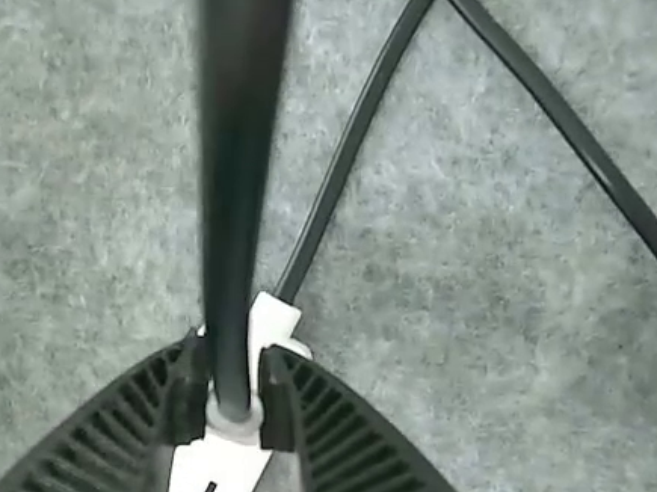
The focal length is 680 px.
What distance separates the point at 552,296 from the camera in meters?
0.175

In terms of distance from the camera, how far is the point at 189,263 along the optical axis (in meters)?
0.175

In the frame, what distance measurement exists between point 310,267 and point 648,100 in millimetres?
93

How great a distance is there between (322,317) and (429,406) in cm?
3.5

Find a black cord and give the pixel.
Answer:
[240,118]

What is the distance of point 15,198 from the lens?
0.578ft

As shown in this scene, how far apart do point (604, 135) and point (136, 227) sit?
12.1 centimetres

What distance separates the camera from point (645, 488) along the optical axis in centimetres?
17.4

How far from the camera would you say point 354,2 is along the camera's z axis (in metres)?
0.175

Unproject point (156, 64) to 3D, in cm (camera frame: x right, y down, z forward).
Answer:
(-4.5, -4.7, 17.6)

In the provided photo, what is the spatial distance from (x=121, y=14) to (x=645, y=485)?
0.586 ft

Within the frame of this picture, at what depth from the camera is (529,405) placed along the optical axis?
6.88 inches

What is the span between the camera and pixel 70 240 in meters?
0.176

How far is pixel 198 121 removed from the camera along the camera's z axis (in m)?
0.176

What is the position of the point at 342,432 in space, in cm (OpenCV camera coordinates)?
(0.2, 2.9, 10.4)
